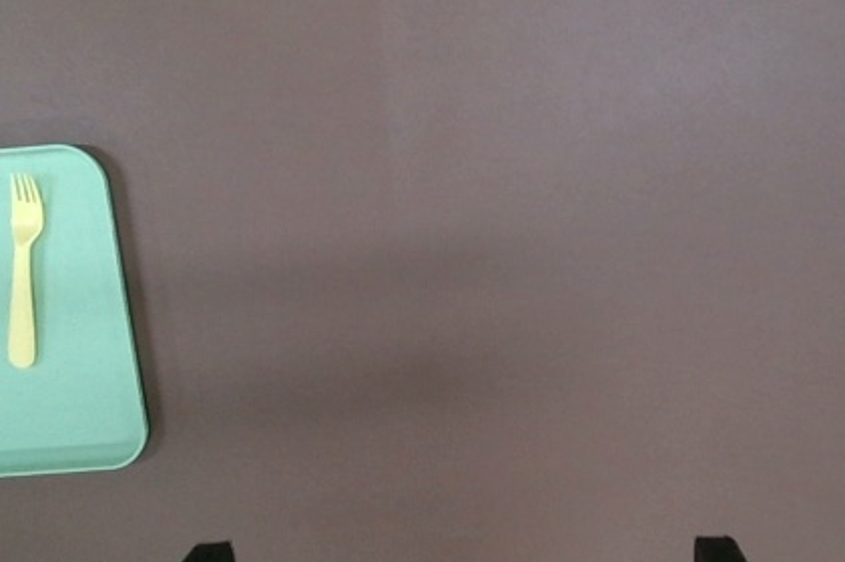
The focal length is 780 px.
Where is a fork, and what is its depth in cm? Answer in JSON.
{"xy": [25, 197], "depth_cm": 60.3}
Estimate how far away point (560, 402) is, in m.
0.631
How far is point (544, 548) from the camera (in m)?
0.656
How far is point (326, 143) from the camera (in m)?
0.596
